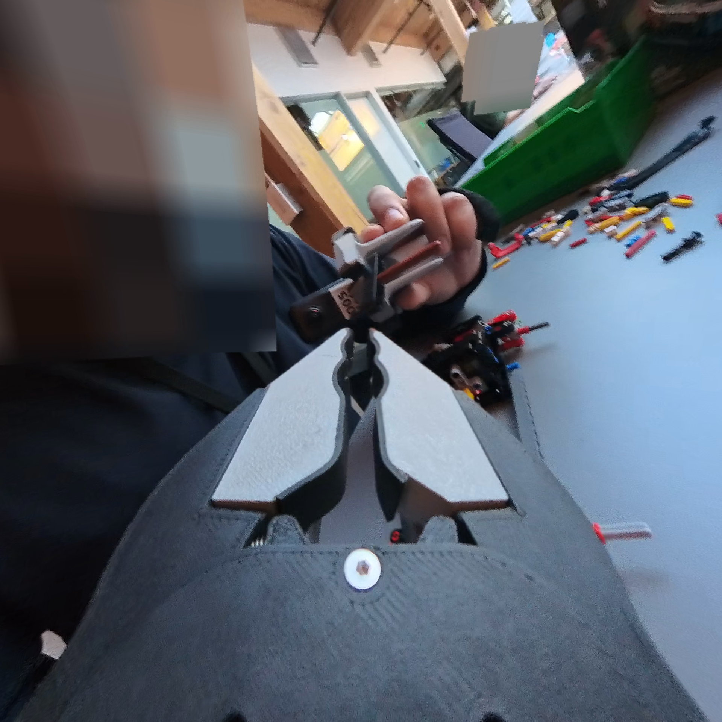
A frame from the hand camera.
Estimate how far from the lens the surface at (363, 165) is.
437 cm.
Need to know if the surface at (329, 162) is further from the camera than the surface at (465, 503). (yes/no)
Yes.
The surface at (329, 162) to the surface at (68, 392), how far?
465 cm.
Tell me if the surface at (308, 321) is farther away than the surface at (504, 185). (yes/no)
No.
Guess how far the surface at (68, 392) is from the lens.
21 cm.
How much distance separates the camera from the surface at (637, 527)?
11 cm.
